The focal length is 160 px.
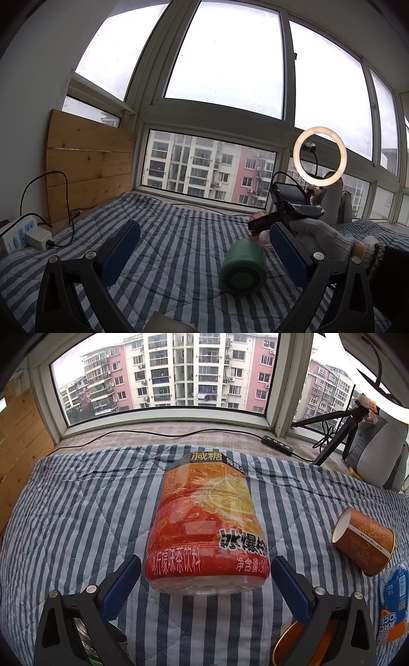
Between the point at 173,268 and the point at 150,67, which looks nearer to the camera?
the point at 173,268

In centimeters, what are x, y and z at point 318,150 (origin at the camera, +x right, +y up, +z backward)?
(55.1, 11.9, -61.4)

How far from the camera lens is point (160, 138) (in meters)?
0.73

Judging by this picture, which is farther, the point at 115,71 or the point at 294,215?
the point at 115,71

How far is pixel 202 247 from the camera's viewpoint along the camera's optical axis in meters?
0.34

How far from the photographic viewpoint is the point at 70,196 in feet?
1.01

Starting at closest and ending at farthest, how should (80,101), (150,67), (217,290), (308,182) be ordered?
(217,290) < (80,101) < (308,182) < (150,67)

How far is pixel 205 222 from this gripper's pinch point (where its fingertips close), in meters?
0.37

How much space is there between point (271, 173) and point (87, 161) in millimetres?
762

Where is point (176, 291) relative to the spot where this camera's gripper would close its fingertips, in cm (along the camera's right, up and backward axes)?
(-4.3, -14.0, -5.6)

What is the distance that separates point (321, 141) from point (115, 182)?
3.153 ft

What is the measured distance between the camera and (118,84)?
0.52 metres

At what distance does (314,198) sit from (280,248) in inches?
30.02

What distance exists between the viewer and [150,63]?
2.028 feet

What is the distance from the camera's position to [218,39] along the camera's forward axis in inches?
24.98

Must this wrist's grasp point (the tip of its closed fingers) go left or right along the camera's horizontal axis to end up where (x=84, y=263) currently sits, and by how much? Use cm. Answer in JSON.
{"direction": "left", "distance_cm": 6.0}

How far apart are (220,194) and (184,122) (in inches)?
14.68

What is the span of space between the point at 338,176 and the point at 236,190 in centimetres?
48.3

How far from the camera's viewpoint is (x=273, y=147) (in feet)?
2.22

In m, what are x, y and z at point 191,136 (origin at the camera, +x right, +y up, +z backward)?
(-0.065, 0.181, -0.725)

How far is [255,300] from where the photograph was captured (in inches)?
7.15

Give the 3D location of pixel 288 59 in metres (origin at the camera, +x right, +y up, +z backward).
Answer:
(0.463, 0.639, -0.607)

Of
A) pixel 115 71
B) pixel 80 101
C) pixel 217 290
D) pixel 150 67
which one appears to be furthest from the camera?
pixel 150 67

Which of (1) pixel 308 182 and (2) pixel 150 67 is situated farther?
(2) pixel 150 67

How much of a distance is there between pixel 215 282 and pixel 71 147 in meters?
0.45

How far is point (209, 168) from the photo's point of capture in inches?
29.11

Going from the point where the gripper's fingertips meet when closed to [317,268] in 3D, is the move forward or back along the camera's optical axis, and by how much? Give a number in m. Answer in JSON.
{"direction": "back", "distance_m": 0.079}
